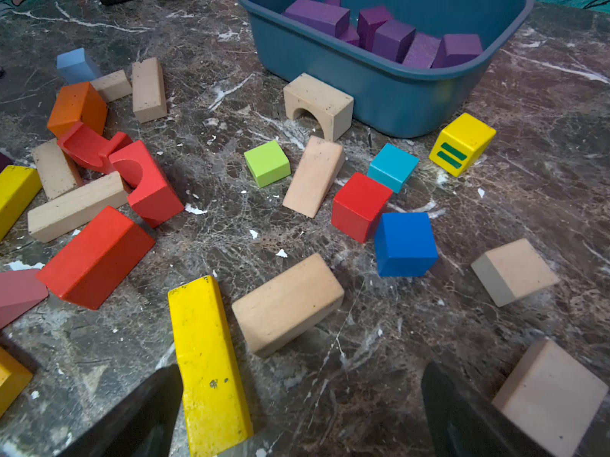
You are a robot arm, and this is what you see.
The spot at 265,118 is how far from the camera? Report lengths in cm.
26.4 centimeters from the camera.

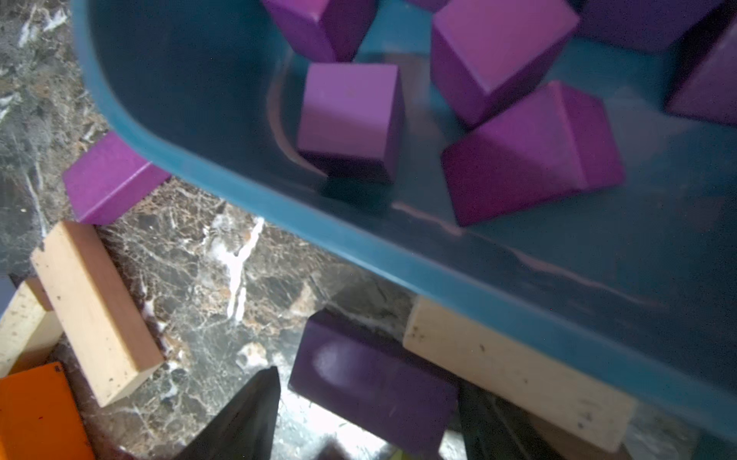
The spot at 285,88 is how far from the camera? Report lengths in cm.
12.1 centimeters from the camera.

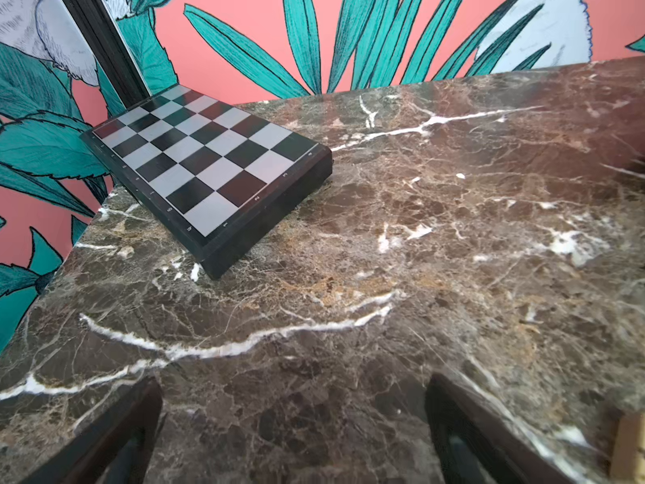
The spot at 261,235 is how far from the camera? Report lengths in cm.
21.8 centimeters from the camera.

